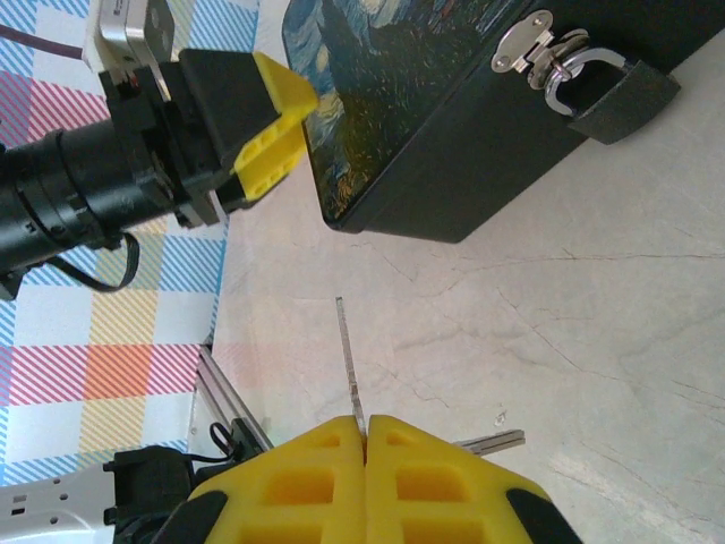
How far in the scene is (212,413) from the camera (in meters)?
0.645

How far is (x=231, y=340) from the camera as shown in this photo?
603mm

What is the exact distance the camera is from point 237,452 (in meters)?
0.522

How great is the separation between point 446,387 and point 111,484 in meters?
0.317

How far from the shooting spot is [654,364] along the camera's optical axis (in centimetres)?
17.4

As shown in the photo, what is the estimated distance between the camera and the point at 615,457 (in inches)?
7.21

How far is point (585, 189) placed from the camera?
0.664 feet

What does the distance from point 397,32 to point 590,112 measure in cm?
8.5

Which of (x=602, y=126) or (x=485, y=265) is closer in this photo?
(x=602, y=126)

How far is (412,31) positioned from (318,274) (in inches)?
10.12

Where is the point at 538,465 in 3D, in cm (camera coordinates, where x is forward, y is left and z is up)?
(21.2, -8.7, -9.2)

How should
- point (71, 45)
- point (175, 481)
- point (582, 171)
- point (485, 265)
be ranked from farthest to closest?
point (71, 45) → point (175, 481) → point (485, 265) → point (582, 171)

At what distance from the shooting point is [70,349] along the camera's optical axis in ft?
2.079

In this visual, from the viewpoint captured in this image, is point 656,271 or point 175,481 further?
point 175,481

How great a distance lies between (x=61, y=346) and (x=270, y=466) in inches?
27.24

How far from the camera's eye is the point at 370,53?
0.668 ft

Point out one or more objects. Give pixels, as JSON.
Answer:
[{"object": "thin key", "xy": [348, 357]}]

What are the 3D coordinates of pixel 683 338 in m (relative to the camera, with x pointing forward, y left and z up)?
(0.166, -0.123, -0.024)
